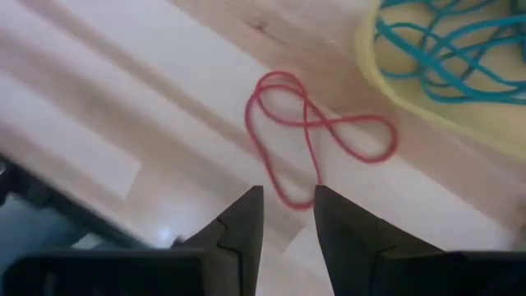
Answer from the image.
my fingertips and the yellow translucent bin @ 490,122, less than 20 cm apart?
yes
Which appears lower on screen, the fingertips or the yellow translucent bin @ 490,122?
the fingertips
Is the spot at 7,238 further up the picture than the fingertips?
no
